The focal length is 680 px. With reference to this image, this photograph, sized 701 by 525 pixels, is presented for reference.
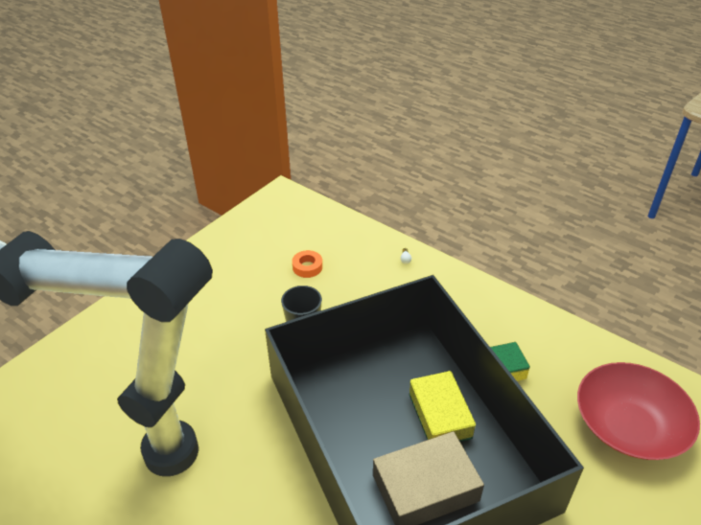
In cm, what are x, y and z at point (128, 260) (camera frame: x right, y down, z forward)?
(-23.9, -0.3, 73.8)

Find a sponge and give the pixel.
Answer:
[441, 406]

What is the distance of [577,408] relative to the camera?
1.10 meters

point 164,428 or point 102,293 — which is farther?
point 164,428

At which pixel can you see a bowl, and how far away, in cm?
(638, 411), 108.6 cm

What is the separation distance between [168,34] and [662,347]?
1.86 metres

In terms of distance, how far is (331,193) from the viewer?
107.80 inches

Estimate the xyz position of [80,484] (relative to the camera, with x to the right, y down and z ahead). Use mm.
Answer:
(-398, 327, 1002)

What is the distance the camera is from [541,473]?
38.87 inches

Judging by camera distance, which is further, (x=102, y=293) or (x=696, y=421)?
(x=696, y=421)

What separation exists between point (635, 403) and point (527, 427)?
0.23m

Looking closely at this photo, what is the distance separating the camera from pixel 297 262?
1329mm

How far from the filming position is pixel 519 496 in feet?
2.80

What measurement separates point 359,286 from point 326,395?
261 millimetres

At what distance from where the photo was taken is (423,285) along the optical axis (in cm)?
115.4

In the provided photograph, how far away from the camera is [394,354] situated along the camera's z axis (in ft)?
3.86

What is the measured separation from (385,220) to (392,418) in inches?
62.18

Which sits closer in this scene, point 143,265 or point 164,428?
point 143,265

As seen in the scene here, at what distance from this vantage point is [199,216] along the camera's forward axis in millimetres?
2630

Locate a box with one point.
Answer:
(427, 481)
